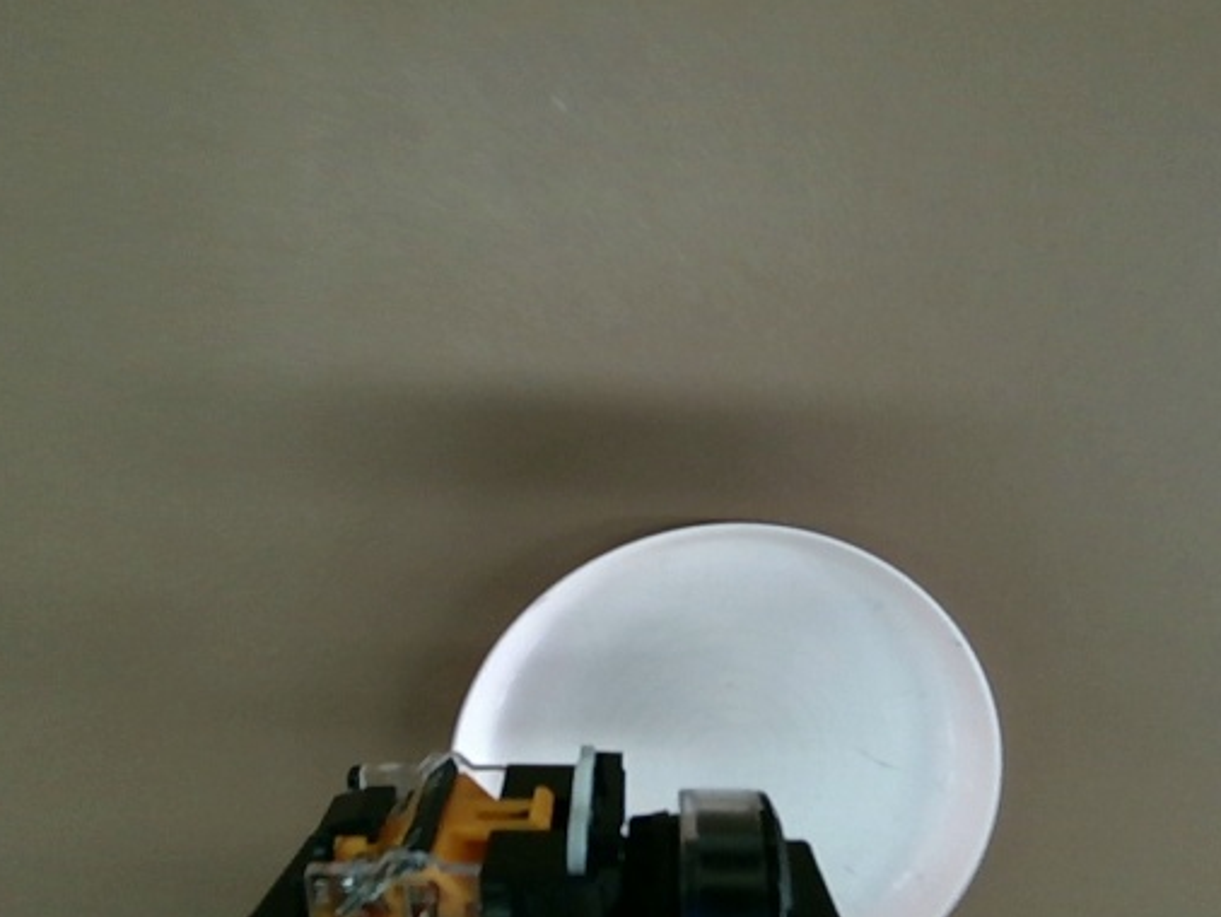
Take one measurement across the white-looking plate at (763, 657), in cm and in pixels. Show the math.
Real size ≈ 17.0 cm
Edge pixels: (543, 596), (995, 808)
Size in pixels = √((995 − 543)² + (808 − 596)²) = 499 px
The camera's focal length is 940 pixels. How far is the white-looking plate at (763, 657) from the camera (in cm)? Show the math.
Distance = focal length × real size ÷ size in pixels = 940 × 17.0 ÷ 499 = 32.0 cm
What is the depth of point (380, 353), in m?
0.291
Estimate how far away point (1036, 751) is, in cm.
33.1
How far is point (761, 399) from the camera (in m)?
0.299
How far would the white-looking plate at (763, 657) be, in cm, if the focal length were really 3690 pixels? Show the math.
Distance = focal length × real size ÷ size in pixels = 3690 × 17.0 ÷ 499 = 125.7 cm
